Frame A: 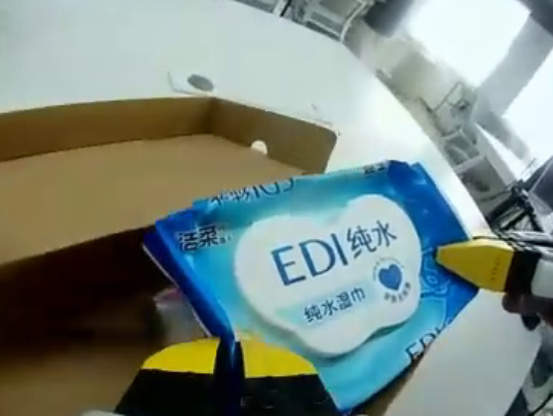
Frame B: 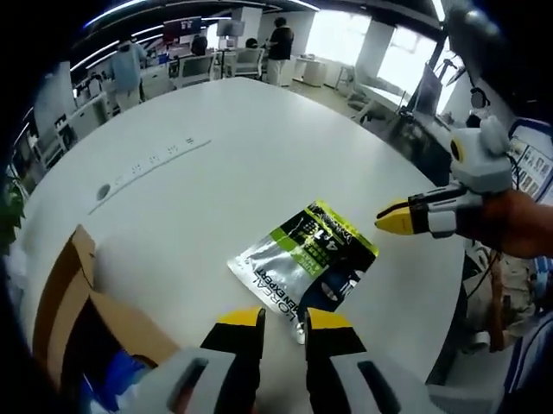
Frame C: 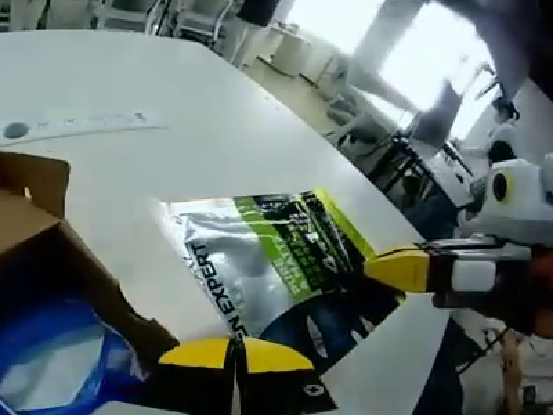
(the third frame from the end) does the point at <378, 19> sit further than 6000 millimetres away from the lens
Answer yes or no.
No.
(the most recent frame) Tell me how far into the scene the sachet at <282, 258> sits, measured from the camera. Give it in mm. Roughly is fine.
168
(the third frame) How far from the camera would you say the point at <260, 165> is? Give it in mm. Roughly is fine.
506
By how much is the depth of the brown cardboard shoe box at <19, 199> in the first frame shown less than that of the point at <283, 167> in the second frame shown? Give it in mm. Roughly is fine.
158
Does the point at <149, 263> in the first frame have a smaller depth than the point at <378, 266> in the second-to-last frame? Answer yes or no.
Yes.
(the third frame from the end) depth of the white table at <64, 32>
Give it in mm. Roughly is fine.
359
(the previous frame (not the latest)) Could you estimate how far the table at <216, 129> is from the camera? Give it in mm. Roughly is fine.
347
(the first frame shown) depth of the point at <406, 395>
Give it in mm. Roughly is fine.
269
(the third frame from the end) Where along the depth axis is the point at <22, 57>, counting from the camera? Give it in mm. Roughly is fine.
285
